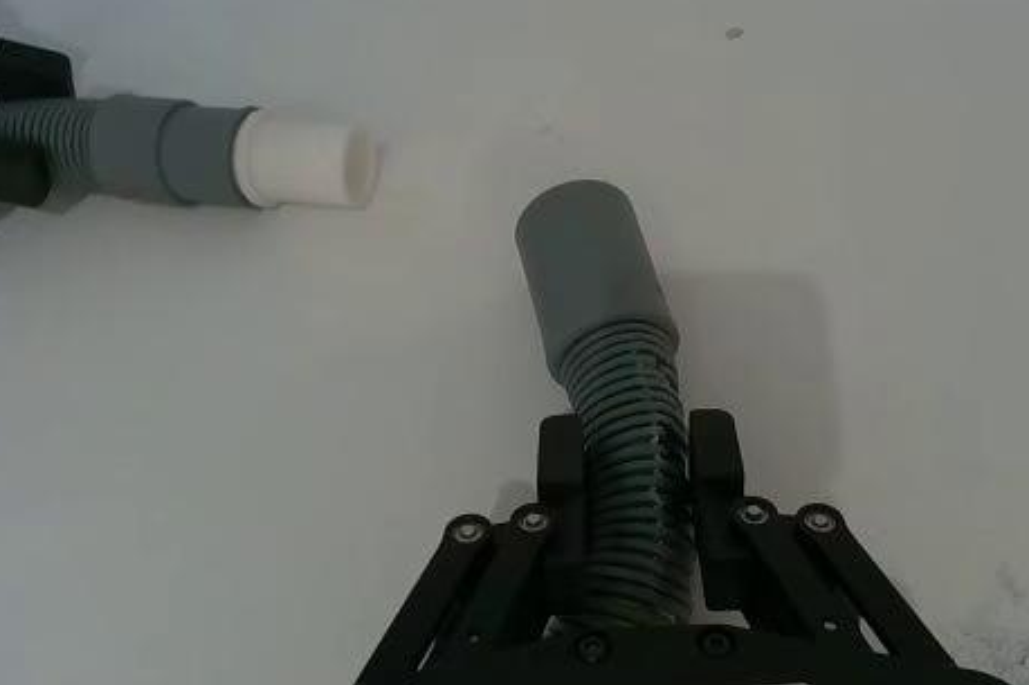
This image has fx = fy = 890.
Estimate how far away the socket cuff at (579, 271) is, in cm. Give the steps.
Real size ≈ 2.5 cm
Edge pixels: (529, 287), (647, 252)
Size in pixels = √((647 − 529)² + (287 − 252)²) = 123 px
Depth = focal length × real size ÷ size in pixels = 890 × 2.5 ÷ 123 = 18.1 cm
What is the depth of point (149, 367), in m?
0.20
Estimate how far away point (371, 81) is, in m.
0.23
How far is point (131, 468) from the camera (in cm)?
18.3
